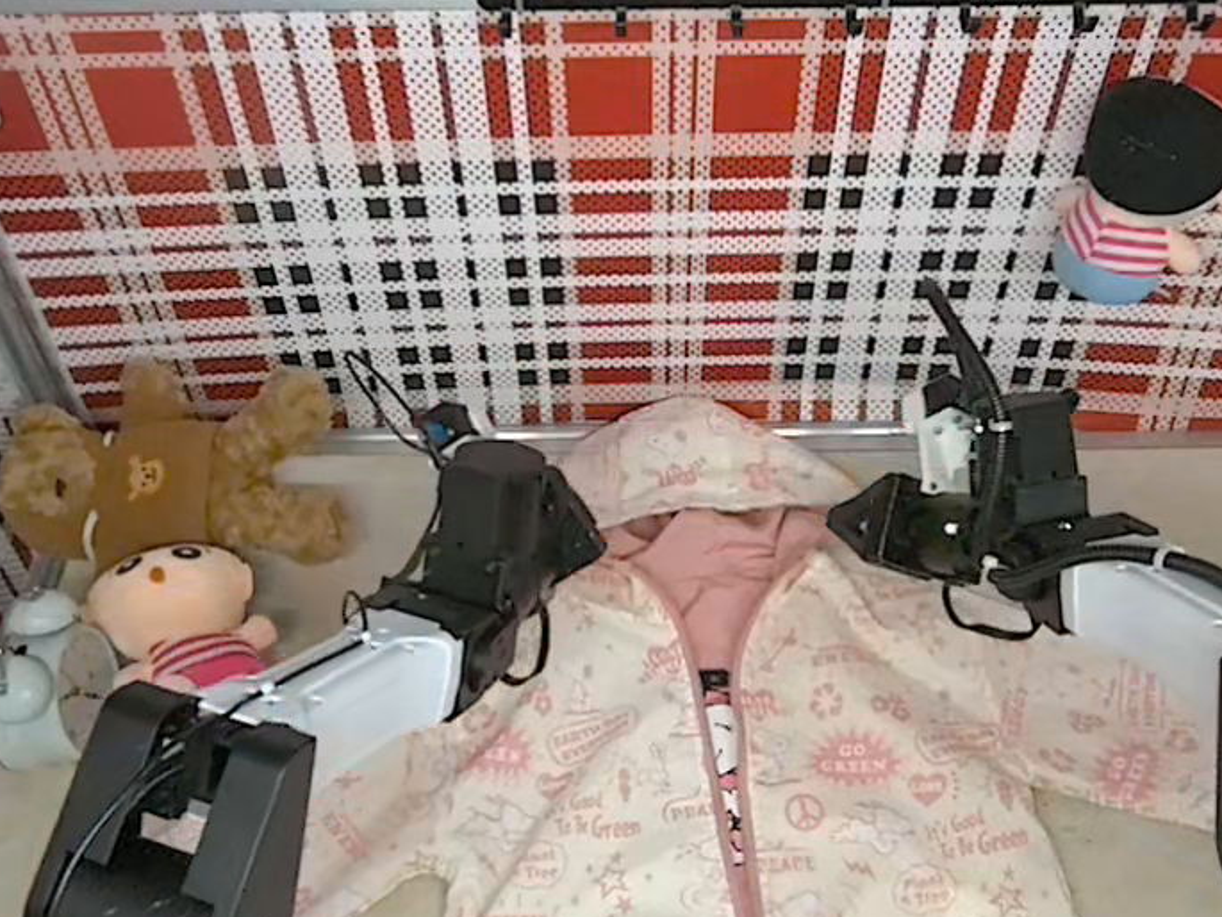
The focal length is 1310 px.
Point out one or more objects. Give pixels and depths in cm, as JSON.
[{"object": "blue striped hanging doll", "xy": [1156, 150], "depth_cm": 94.0}, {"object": "brown teddy bear", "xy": [161, 473], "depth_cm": 109.1}]
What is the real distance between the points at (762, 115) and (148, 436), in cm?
57.8
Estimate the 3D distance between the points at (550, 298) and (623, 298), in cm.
6.6
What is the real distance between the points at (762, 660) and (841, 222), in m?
0.380
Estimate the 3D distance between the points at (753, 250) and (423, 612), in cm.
54.0
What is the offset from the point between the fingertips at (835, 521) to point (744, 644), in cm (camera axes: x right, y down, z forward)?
-6.9, 9.9, 4.1
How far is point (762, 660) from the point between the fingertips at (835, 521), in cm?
13.1
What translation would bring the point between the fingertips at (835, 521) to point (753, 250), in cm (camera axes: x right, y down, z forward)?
-5.6, -23.9, 10.7
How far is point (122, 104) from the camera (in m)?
1.008
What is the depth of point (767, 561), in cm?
112.7
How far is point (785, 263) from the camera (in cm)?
115.4
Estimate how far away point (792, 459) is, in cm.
118.2
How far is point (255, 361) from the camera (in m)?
1.208
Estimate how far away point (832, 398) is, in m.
1.284
